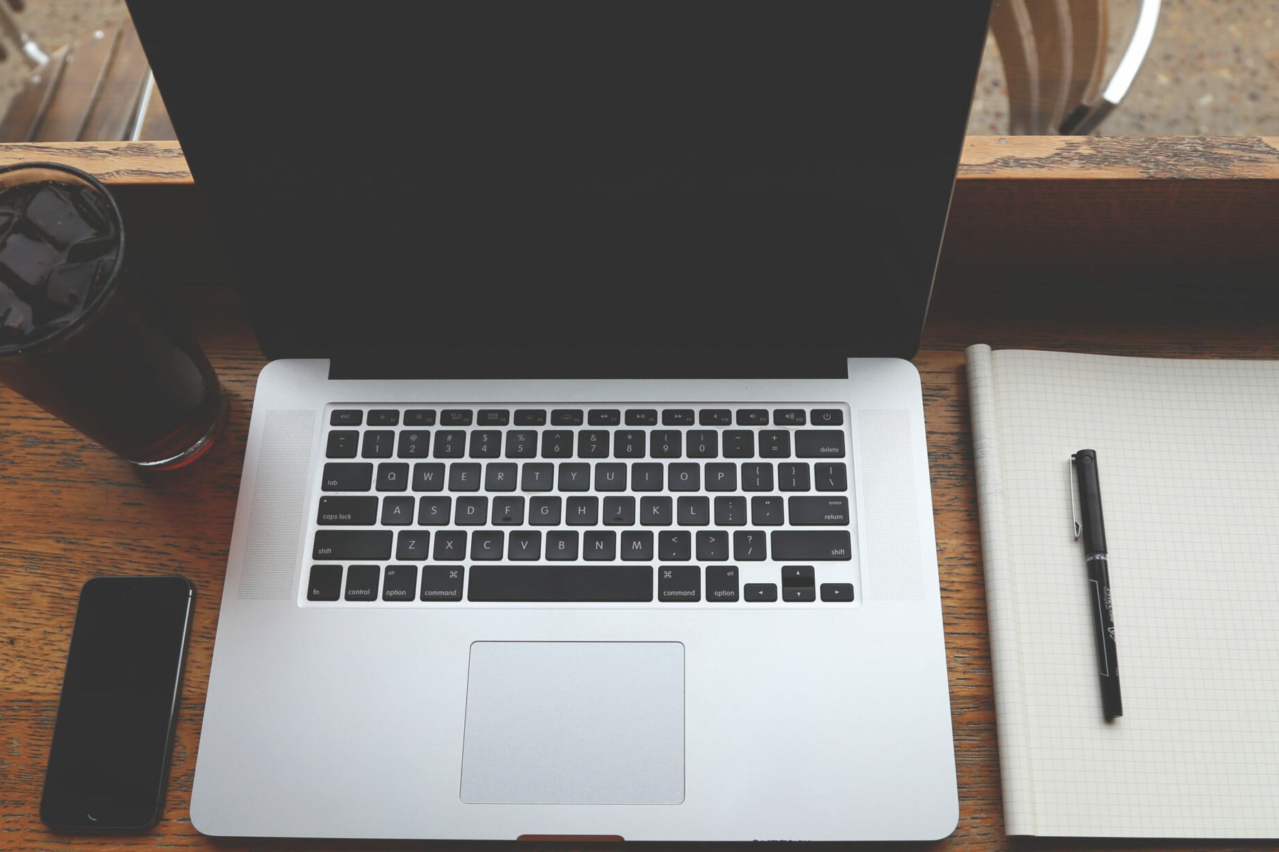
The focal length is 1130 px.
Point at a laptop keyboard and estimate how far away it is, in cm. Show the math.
Position in the image: (586, 506)
Edge pixels: (315, 506), (852, 506)
Size in the image = 852 - 315 = 537 px
Physical size: about 27.4 cm
Distance from the camera = focal length * physical size / size in the image = 1130 * 27.4 / 537 = 57.7 cm
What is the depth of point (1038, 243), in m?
0.64
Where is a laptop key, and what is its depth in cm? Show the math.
Position in the image: (562, 583)
Edge pixels: (472, 583), (652, 583)
Size in the image = 652 - 472 = 180 px
Physical size: about 9.0 cm
Distance from the camera = focal length * physical size / size in the image = 1130 * 9.0 / 180 = 56.5 cm
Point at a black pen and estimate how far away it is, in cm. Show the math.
Position in the image: (1097, 576)
Edge pixels: (1081, 450), (1115, 716)
Size in the image = sqrt((1115 - 1081)^2 + (716 - 450)^2) = 268 px
Physical size: about 13.5 cm
Distance from the camera = focal length * physical size / size in the image = 1130 * 13.5 / 268 = 56.9 cm
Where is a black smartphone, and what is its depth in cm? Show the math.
Position in the image: (117, 706)
Edge pixels: (92, 830), (144, 578)
Size in the image = sqrt((144 - 92)^2 + (830 - 578)^2) = 257 px
Physical size: about 12.5 cm
Distance from the camera = focal length * physical size / size in the image = 1130 * 12.5 / 257 = 55.0 cm
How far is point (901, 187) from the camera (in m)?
0.52
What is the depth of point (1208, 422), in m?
0.61
